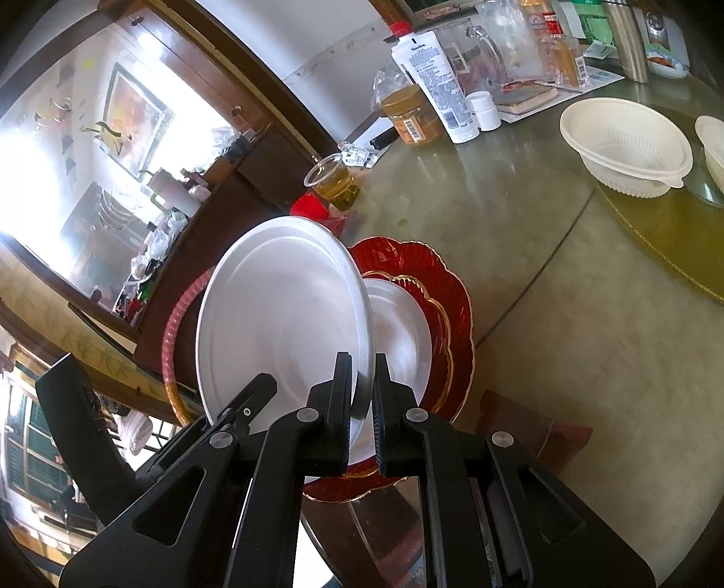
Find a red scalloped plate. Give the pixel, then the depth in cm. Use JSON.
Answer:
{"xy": [434, 289], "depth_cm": 18.0}

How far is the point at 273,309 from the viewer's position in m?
0.20

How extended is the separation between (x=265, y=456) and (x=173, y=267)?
1.04 metres

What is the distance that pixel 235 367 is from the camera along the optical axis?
7.47 inches

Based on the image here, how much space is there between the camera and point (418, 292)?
19.2 cm

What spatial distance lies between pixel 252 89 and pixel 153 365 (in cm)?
140.0

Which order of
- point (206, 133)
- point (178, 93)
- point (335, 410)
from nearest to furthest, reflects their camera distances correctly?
point (335, 410)
point (206, 133)
point (178, 93)

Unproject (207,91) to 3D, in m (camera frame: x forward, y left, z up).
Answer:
(1.036, 0.812, 1.099)

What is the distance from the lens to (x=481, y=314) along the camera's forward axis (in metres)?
0.22

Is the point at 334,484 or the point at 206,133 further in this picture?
the point at 206,133

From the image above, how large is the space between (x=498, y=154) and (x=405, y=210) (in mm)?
149

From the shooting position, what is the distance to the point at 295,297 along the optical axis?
0.19 m

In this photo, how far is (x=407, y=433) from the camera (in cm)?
7.6

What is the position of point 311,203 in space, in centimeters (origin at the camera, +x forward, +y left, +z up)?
(44.4, 7.8, 15.3)

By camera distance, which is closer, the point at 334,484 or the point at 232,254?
the point at 334,484

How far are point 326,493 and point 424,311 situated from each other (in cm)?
13.2

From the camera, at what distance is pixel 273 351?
200mm

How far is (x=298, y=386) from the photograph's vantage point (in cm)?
18.8
